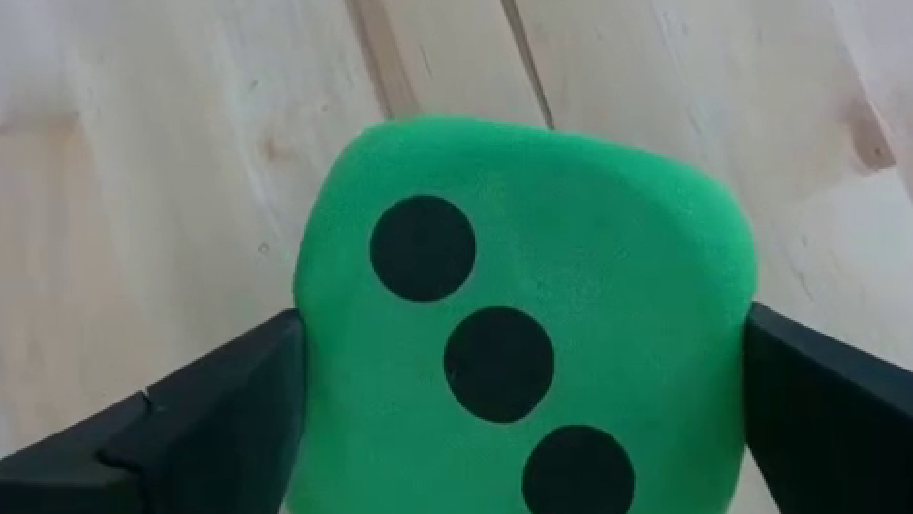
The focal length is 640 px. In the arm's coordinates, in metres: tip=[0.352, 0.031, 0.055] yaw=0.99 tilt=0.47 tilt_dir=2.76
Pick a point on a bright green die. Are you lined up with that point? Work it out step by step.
Bright green die: pixel (524, 278)
Where the gripper would land: (532, 342)
Offset right in the picture ≈ -0.001 m
Offset up in the picture ≈ 0.010 m
Picture right, in the arm's axes = (cos(yaw), sin(yaw)) = (cos(0.99), sin(0.99)) = (0.549, 0.836)
Picture up, in the arm's axes = (-sin(yaw), cos(yaw)) = (-0.836, 0.549)
Move = offset right × picture right + offset up × picture up = -0.001 × (0.549, 0.836) + 0.010 × (-0.836, 0.549) = (-0.009, 0.005) m
New position = tip + move = (0.352, 0.031) + (-0.009, 0.005) = (0.343, 0.036) m
Distance to move = √((-0.009)² + 0.005²) = 0.010 m
Lined up (within 0.02 m)? 0.010 < 0.02, so yes
